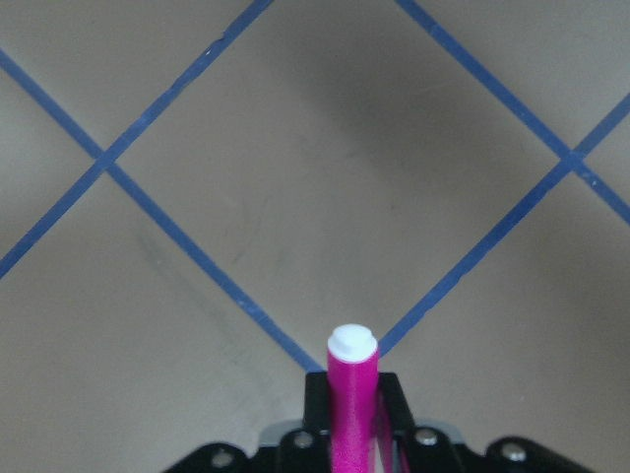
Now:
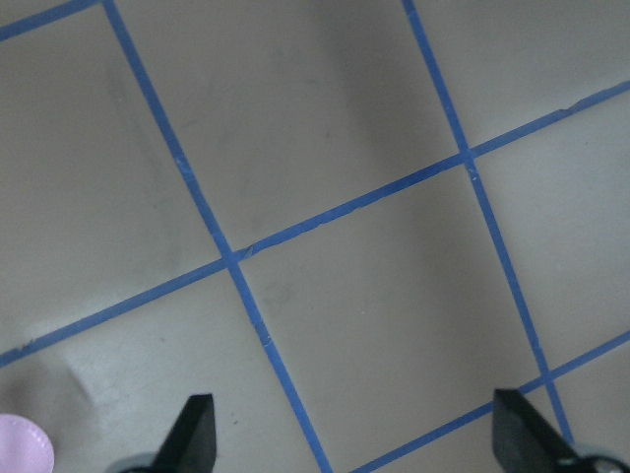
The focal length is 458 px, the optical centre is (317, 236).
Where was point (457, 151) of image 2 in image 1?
[557, 159]
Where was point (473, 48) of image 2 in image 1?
[525, 34]
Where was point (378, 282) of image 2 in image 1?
[525, 353]
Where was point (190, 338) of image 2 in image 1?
out of view
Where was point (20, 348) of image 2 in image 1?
out of view
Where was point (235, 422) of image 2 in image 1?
out of view
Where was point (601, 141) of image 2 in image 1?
out of view
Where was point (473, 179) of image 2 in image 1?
[594, 184]
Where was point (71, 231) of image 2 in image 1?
[158, 421]
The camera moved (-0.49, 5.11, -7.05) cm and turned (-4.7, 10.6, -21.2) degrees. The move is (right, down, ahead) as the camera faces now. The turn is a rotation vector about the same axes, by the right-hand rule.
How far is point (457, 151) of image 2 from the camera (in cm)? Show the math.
Match in image 1: (557, 159)
Lens distortion: small
Corrected for the turn = (557, 159) rotated by (4.7, -10.6, 21.2) degrees = (478, 200)
Shift in y = 200 − 151 = 49 px
Pixels from centre = 200 − 236 = -36 px
Depth = (focal length × move down − pixels from centre × move ahead) ÷ shift = (458 × 5.11 − (-36) × (-7.05)) ÷ 49 = (2340.38 − 253.8) ÷ 49 = 2086.58 ÷ 49 = 42.6 cm
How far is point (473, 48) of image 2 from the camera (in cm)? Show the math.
Match in image 1: (525, 34)
Lens distortion: small
Corrected for the turn = (525, 34) rotated by (4.7, -10.6, 21.2) degrees = (497, 77)
Shift in y = 77 − 48 = 29 px
Pixels from centre = 77 − 236 = -159 px
Depth = (focal length × move down − pixels from centre × move ahead) ÷ shift = (458 × 5.11 − (-159) × (-7.05)) ÷ 29 = (2340.38 − 1120.95) ÷ 29 = 1219.43 ÷ 29 = 42.0 cm
